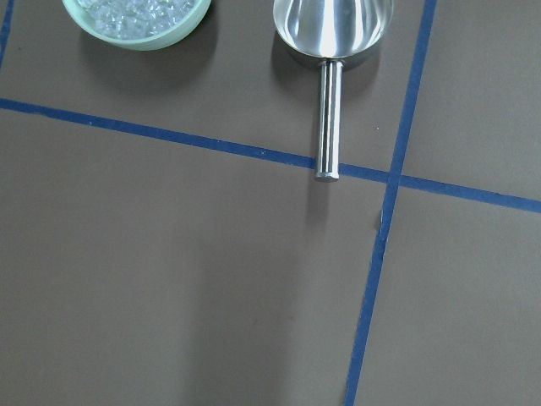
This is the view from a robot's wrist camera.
<question>Find the real distance, not the image one, between the spot at pixel (196, 70) and the spot at pixel (480, 367). Report lengths in millimetres. Tell me briefly.</question>
<answer>Close to 358 mm.</answer>
<question>What's the distance from my viewpoint to the spot at pixel (463, 23), in millimetres? Tell me briefly.</question>
<answer>I'd say 342 mm.</answer>
<question>How far away does the spot at pixel (475, 13) sit from the point where this was shot, in millimetres? Tell me briefly.</question>
<answer>Roughly 341 mm from the viewpoint.</answer>
